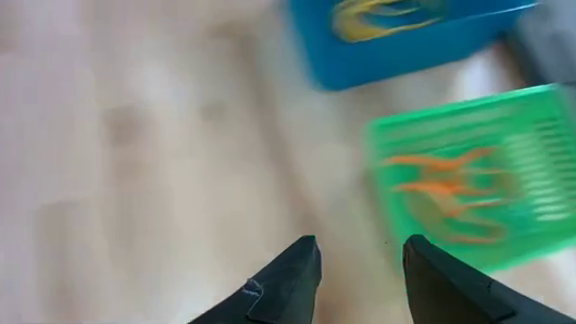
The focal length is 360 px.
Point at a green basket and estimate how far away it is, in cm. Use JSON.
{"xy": [498, 178], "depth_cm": 28.6}
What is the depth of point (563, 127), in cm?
25.3
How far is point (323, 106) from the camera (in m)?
0.292
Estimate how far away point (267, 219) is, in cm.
25.8
